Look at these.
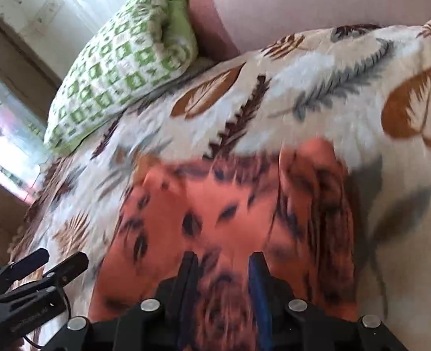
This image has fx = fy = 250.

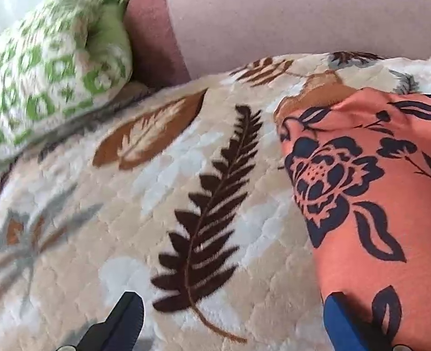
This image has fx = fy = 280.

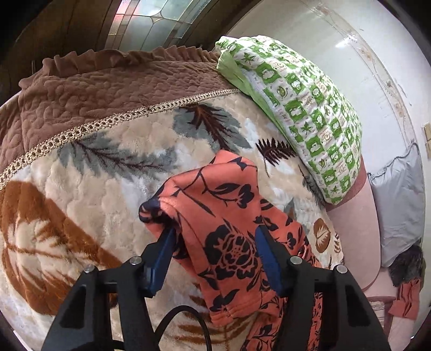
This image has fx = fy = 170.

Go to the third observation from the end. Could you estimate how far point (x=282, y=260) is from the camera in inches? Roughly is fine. 5 in
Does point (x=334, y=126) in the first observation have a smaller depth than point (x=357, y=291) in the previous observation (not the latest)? no
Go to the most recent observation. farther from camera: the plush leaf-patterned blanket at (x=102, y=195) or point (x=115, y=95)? point (x=115, y=95)
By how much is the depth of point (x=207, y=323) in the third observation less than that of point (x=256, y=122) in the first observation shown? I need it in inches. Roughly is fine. 7 in
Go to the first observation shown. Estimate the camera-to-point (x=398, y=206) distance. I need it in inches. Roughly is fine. 6 in
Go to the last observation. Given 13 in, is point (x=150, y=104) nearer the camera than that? yes
